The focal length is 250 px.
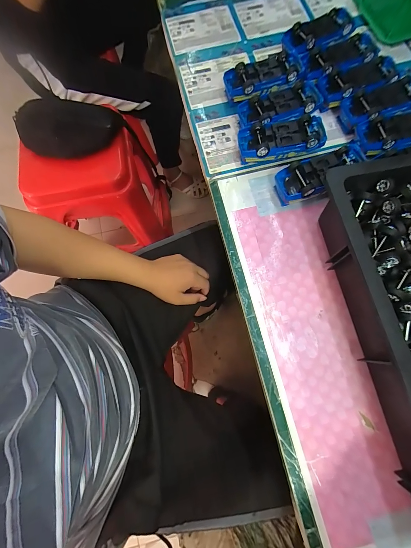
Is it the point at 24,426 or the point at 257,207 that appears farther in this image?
the point at 257,207

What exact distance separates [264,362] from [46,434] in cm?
25.4

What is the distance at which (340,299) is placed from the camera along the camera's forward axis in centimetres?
35.5

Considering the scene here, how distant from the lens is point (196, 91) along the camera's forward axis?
1.580ft

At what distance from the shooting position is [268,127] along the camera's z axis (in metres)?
0.407

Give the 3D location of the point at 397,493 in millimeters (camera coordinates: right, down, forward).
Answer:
(221, 252, 290)

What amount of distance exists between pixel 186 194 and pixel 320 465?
1.169m

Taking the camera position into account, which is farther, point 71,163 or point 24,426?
point 71,163

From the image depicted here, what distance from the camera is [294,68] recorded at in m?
0.436

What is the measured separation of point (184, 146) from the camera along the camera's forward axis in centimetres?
124.3

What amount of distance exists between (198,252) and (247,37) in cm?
46.5

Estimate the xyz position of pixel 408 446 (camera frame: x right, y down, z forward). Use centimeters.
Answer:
(22.5, 19.1, 27.9)

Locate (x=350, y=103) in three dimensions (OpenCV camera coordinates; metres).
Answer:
(0.252, -0.296, 0.437)

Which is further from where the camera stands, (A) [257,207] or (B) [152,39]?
(B) [152,39]

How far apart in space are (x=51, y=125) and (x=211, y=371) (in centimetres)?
95.7

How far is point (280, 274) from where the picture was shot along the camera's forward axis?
1.202 feet

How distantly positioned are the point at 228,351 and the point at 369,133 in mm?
833

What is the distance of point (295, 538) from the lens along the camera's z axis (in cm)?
62.5

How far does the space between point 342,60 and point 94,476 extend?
29.50 inches

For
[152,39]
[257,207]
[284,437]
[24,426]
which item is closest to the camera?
[24,426]

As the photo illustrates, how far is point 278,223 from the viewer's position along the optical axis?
0.392 meters

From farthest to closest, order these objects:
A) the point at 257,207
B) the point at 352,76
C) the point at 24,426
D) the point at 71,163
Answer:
the point at 71,163 → the point at 352,76 → the point at 257,207 → the point at 24,426

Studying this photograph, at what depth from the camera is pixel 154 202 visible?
1.078m
